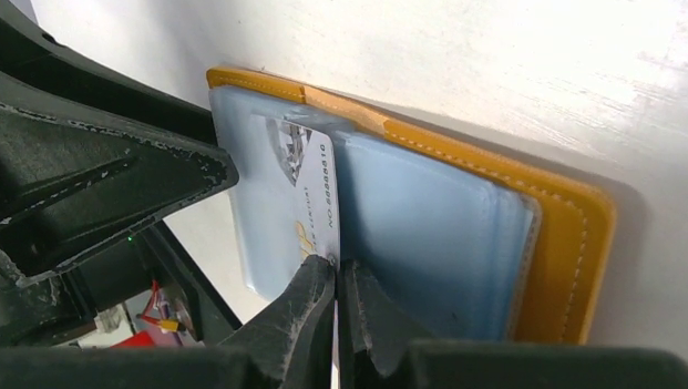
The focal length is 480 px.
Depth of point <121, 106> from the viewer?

Roughly 0.194 metres from the viewpoint.

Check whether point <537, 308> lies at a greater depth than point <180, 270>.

no

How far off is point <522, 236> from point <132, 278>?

It's about 0.408 metres.

